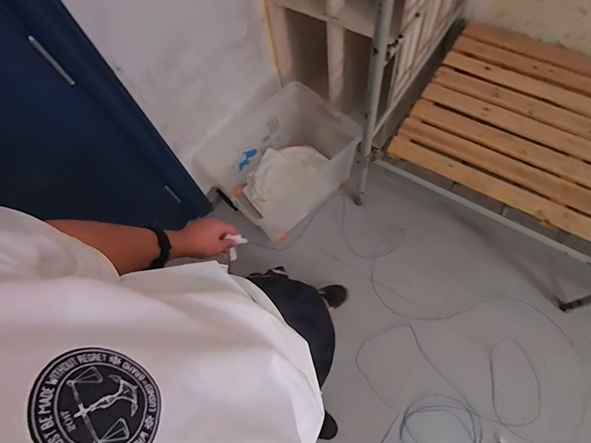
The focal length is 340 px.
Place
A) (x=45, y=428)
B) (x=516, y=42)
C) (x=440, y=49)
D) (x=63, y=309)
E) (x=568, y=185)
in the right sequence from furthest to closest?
(x=440, y=49) > (x=516, y=42) > (x=568, y=185) > (x=63, y=309) > (x=45, y=428)

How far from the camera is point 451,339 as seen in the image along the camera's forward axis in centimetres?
147.7

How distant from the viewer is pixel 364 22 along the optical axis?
133.2 cm

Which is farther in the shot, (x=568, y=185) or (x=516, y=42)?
(x=516, y=42)

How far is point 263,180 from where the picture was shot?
1.759 meters

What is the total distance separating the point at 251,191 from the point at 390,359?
3.485ft

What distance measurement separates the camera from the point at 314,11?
160.0 cm

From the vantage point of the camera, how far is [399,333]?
1.449 metres

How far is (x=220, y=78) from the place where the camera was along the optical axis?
143.1 centimetres

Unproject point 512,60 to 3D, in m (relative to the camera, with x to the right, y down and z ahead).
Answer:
(0.972, -0.721, 1.528)

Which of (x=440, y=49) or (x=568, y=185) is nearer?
(x=568, y=185)

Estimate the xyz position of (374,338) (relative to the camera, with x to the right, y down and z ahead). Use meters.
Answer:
(0.340, 0.505, 1.459)

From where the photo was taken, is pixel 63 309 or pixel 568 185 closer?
pixel 63 309

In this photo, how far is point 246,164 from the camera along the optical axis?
5.839 ft

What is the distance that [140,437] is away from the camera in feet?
0.561

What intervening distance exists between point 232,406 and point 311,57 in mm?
1845

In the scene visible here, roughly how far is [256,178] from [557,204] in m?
1.297

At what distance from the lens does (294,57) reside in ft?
5.906

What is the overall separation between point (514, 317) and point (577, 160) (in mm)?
671

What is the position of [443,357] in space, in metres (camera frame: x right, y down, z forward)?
(0.640, 0.591, 1.456)

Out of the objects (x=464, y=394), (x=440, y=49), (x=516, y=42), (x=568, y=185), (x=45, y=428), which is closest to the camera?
(x=45, y=428)

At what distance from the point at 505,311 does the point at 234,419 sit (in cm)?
155.6

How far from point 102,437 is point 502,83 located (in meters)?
1.752
